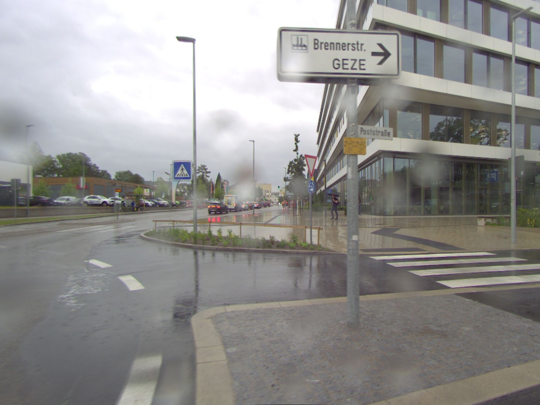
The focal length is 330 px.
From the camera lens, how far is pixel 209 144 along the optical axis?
1450 cm

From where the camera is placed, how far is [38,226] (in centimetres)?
1704

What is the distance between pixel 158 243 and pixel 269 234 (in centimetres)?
478

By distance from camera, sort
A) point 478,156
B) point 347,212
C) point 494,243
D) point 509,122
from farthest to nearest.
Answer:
point 478,156 > point 509,122 > point 494,243 > point 347,212

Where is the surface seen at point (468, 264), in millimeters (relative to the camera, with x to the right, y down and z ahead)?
(4516, 1350, 7260)

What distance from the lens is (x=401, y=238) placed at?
37.2 feet

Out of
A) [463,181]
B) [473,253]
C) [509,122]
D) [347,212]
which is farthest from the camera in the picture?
[463,181]

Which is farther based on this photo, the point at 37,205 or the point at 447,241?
the point at 37,205

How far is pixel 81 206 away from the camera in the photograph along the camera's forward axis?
39.8m

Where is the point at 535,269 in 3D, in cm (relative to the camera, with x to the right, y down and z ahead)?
(563, 136, 668)

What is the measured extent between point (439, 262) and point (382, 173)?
15.0 ft

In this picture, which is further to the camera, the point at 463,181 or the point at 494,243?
the point at 463,181

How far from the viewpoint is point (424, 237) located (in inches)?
463

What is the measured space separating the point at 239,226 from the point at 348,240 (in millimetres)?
9802

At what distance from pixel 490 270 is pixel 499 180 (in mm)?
30374

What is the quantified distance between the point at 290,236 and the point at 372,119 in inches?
314

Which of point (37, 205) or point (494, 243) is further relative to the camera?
point (37, 205)

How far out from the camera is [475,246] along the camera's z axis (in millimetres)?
9942

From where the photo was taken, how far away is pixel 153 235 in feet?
43.8

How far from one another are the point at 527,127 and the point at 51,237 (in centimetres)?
3973

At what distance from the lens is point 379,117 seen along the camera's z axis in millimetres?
4100

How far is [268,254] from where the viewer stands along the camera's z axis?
10.8m

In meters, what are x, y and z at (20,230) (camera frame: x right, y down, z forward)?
(-10.70, 1.17, 15.05)
